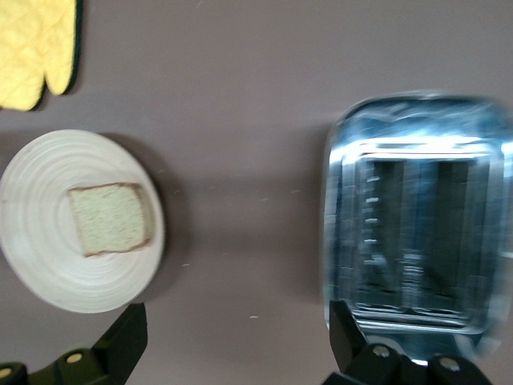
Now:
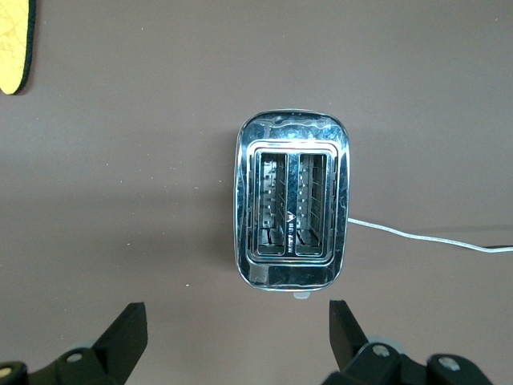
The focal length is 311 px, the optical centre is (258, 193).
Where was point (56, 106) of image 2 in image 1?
[105, 104]
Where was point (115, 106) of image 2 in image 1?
[168, 101]
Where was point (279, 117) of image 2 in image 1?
[397, 106]
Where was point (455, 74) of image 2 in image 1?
out of view
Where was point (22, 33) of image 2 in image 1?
[70, 23]
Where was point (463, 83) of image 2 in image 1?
out of view
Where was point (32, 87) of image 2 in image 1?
[81, 86]
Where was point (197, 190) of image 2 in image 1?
[266, 202]
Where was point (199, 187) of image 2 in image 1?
[268, 198]
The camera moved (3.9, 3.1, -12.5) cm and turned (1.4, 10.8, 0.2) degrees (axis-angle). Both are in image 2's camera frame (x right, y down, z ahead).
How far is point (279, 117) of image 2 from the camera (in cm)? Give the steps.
Same point in image 1: (397, 106)
Lens distortion: small
Without the rotation = (397, 106) rotated by (-1.4, -10.8, -0.2) degrees = (331, 119)
Disparity in x = 331 - 279 = 52 px
Pixels from centre = 331 - 258 = 73 px
Depth = (focal length * move right - pixels from centre * move ahead) / disparity = (311 * 3.9 - 73 * (-12.5)) / 52 = (1212.9 - (-912.5)) / 52 = 2125.4 / 52 = 40.9 cm
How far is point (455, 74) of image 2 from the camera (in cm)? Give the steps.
Same point in image 1: out of view, so can't triangulate
Depth: about 56.9 cm
